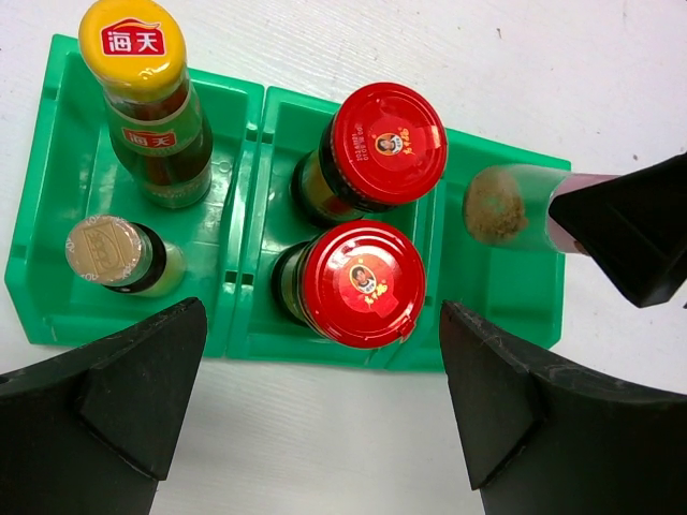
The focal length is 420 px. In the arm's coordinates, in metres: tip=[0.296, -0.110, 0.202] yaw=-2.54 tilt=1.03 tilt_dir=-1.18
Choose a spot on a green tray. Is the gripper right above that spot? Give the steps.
Green tray: at (232, 236)
Spot straight below the gripper: (251, 308)
Error right in the picture ≈ -0.022 m
Error up in the picture ≈ 0.043 m
Picture right, in the arm's axes = (cos(yaw), sin(yaw)) = (cos(-2.54), sin(-2.54)) = (-0.824, -0.566)
Picture up, in the arm's axes = (-sin(yaw), cos(yaw)) = (0.566, -0.824)
Move = error right · picture right + error up · picture up = -0.022 · (-0.824, -0.566) + 0.043 · (0.566, -0.824) = (0.042, -0.023) m
Goal = tip + move = (0.296, -0.110) + (0.042, -0.023) = (0.338, -0.133) m
Distance to move = √(0.042² + (-0.023)²) = 0.048 m
Lined up (within 0.02 m)? 0.048 ≥ 0.02, so no
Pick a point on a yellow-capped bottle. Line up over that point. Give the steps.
Yellow-capped bottle: at (132, 47)
Spot straight below the gripper: (251, 308)
Error right in the picture ≈ -0.066 m
Error up in the picture ≈ 0.085 m
Picture right, in the arm's axes = (cos(yaw), sin(yaw)) = (cos(-2.54), sin(-2.54)) = (-0.824, -0.566)
Picture up, in the arm's axes = (-sin(yaw), cos(yaw)) = (0.566, -0.824)
Move = error right · picture right + error up · picture up = -0.066 · (-0.824, -0.566) + 0.085 · (0.566, -0.824) = (0.102, -0.033) m
Goal = tip + move = (0.296, -0.110) + (0.102, -0.033) = (0.398, -0.143) m
Distance to move = √(0.102² + (-0.033)²) = 0.107 m
Lined up to begin with (within 0.02 m)? 0.107 ≥ 0.02, so no
